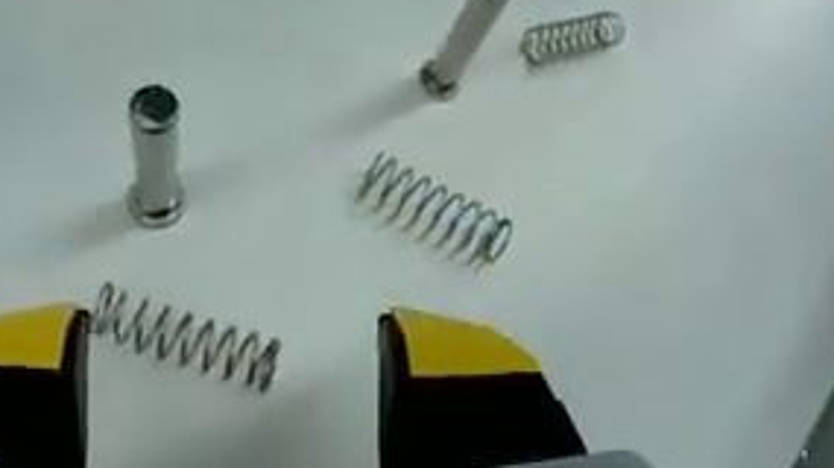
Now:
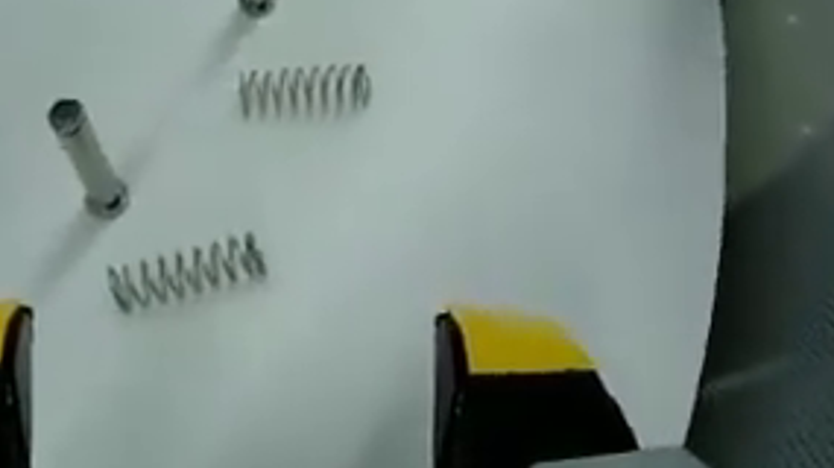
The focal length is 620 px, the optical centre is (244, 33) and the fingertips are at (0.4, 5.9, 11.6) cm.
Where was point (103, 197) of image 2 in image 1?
[151, 202]
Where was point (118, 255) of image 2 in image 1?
[131, 272]
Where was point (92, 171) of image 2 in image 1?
[154, 171]
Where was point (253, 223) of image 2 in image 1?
[286, 330]
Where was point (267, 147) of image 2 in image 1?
[358, 247]
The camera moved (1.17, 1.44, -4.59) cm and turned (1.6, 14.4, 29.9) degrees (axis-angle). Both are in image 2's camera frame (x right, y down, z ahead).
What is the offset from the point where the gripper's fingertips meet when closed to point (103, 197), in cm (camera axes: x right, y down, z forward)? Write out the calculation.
In image 1: (151, 202)
Lens distortion: small
Corrected for the turn = (151, 202) rotated by (-1.6, -14.4, -29.9) degrees = (99, 296)
Disparity in y = 296 - 197 = 99 px
Pixels from centre = 296 - 33 = 263 px
Depth = (focal length * move down - pixels from centre * move ahead) / disparity = (620 * 1.44 - 263 * (-4.59)) / 99 = (892.8 - (-1207.17)) / 99 = 2099.97 / 99 = 21.2 cm
Right of the camera: about -5.0 cm
Down from the camera: about 5.9 cm
Offset = (right, down, depth) - fingertips = (-5.0, 5.9, 21.2) - (0.4, 5.9, 11.6) = (-5.4, 0.0, 9.6) cm
If I closed now, would that point be between the fingertips? no
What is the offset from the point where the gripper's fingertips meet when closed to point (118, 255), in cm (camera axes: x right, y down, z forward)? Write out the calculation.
In image 1: (131, 272)
Lens distortion: large, but it has little effect on this depth
Corrected for the turn = (131, 272) rotated by (-1.6, -14.4, -29.9) degrees = (118, 372)
Disparity in y = 372 - 255 = 117 px
Pixels from centre = 372 - 33 = 339 px
Depth = (focal length * move down - pixels from centre * move ahead) / disparity = (620 * 1.44 - 339 * (-4.59)) / 117 = (892.8 - (-1556.01)) / 117 = 2448.81 / 117 = 20.9 cm
Right of the camera: about -4.5 cm
Down from the camera: about 8.0 cm
Offset = (right, down, depth) - fingertips = (-4.5, 8.0, 20.9) - (0.4, 5.9, 11.6) = (-4.9, 2.1, 9.3) cm
If I closed now, would that point be between the fingertips? no
